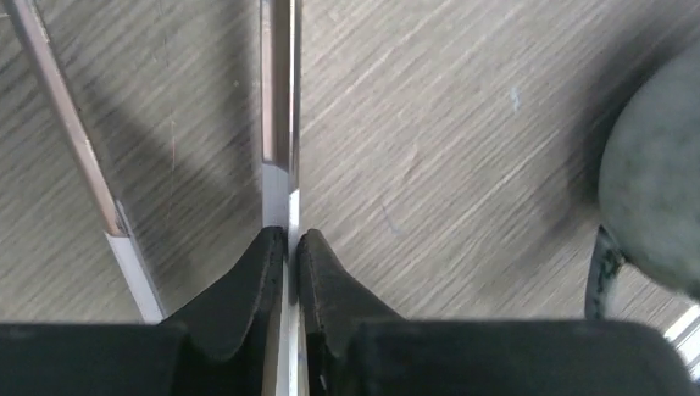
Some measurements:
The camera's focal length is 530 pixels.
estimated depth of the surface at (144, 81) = 5 in
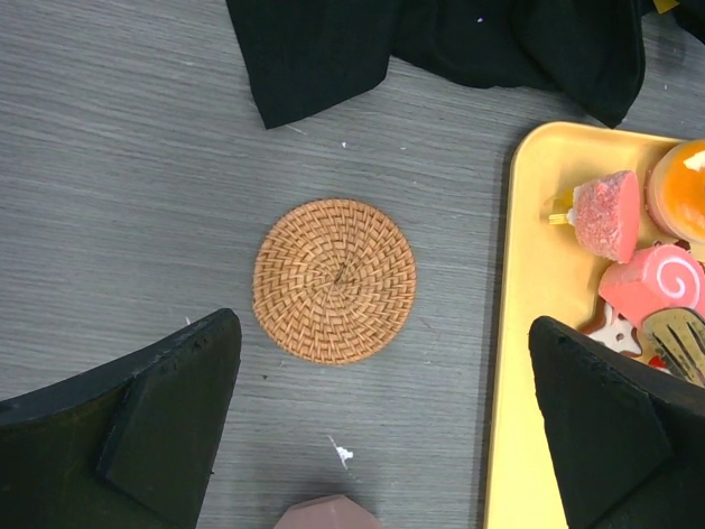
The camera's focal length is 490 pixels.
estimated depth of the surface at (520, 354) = 12 in
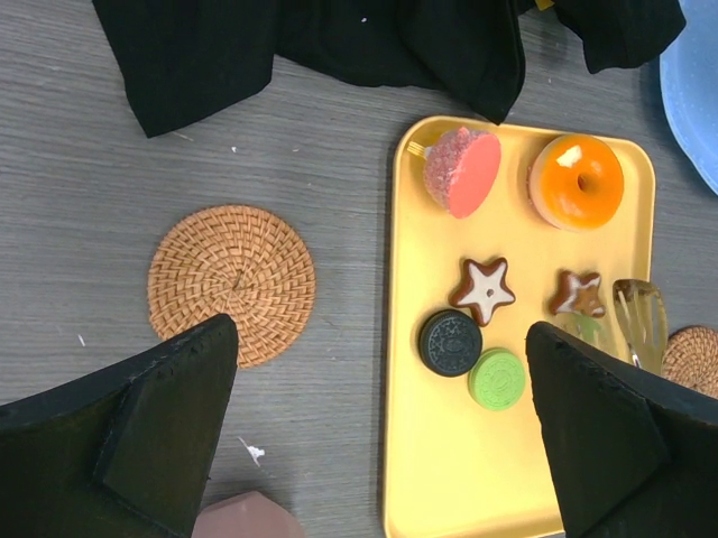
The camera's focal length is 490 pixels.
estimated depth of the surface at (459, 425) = 14 in
